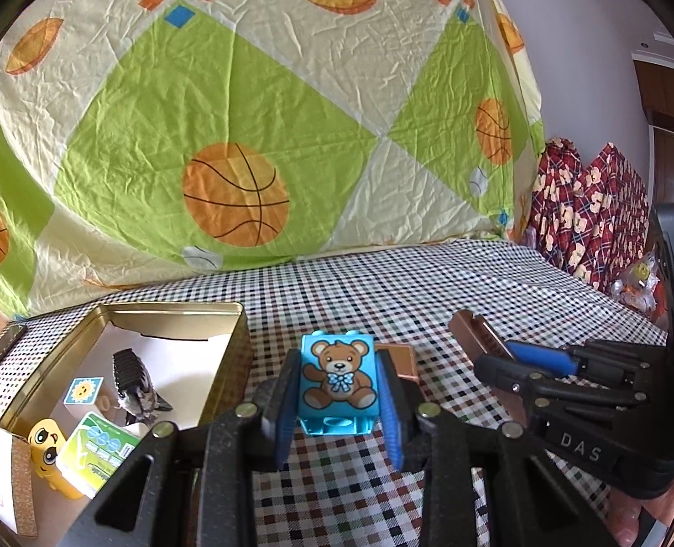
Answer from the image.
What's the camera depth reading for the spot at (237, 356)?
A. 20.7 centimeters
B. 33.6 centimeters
A
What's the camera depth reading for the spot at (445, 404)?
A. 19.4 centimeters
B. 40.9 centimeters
A
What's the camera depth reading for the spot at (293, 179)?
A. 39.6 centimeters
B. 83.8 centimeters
A
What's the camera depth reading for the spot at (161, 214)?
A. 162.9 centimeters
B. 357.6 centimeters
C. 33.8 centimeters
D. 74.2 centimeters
C
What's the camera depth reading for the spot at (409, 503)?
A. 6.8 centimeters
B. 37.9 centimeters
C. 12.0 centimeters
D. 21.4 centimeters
C
